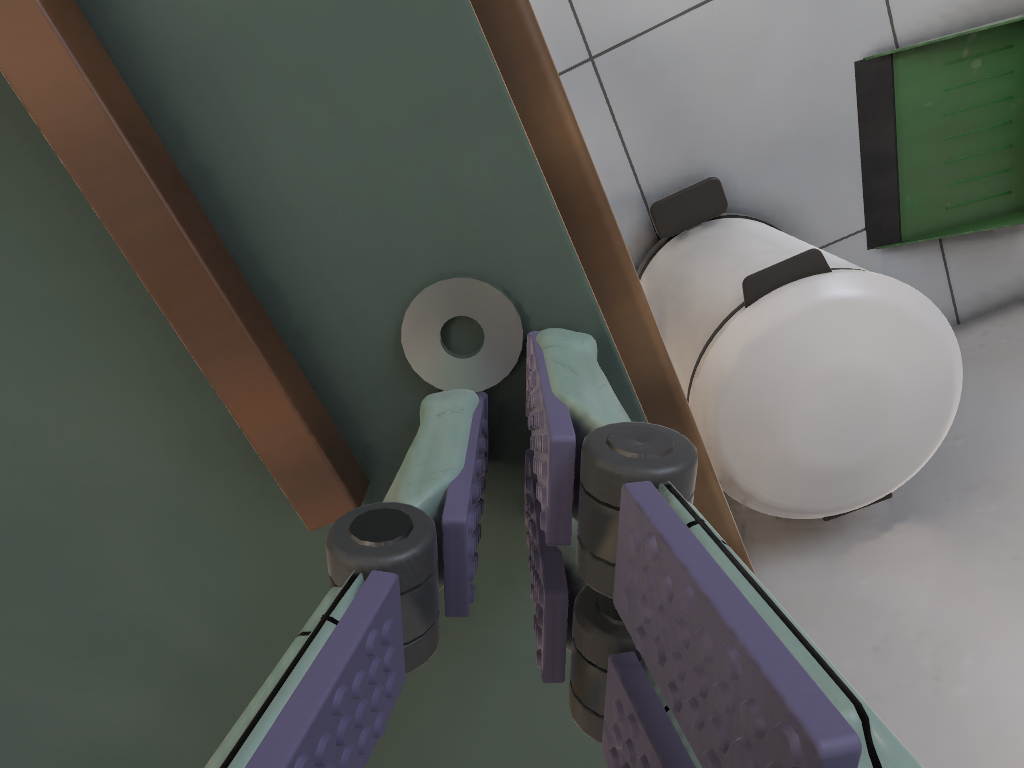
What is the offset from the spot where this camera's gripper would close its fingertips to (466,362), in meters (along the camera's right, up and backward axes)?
(-0.008, 0.020, -0.008)

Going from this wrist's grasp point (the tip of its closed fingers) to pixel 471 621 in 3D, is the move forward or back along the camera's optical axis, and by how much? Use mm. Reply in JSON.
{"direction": "forward", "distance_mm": 35}

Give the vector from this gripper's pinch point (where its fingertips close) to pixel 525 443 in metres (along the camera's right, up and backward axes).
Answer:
(0.004, 0.003, -0.017)

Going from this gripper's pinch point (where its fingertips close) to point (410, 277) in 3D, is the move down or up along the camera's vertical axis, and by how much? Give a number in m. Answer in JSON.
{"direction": "up", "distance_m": 0.037}

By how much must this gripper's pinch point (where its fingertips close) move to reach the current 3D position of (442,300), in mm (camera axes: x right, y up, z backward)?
(-12, 32, -3)

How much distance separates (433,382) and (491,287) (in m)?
0.023

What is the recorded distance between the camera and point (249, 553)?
157 mm

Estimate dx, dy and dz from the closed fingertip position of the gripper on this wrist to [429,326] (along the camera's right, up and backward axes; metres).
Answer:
(-0.015, 0.027, -0.005)

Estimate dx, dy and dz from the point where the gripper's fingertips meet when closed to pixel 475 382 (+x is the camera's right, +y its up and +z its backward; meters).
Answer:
(-0.006, 0.016, -0.010)

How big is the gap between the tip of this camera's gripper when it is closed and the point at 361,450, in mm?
36

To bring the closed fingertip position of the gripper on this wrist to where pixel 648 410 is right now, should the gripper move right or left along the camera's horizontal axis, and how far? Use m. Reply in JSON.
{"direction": "right", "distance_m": 0.032}

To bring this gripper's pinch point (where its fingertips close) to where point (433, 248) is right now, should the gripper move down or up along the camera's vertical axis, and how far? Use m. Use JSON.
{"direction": "up", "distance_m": 0.042}

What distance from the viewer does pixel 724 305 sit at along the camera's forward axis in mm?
649

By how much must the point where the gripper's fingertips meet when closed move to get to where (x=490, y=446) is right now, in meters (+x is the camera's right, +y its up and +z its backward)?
(-0.004, 0.003, -0.017)

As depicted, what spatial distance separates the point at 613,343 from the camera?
13.9 cm

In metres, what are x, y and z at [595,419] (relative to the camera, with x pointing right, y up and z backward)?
(0.012, -0.005, -0.098)

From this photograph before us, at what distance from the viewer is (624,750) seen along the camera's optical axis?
0.281 ft

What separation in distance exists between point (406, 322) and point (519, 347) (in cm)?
2.3

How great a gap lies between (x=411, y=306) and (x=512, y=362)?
23mm

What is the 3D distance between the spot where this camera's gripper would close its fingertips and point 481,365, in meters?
0.022
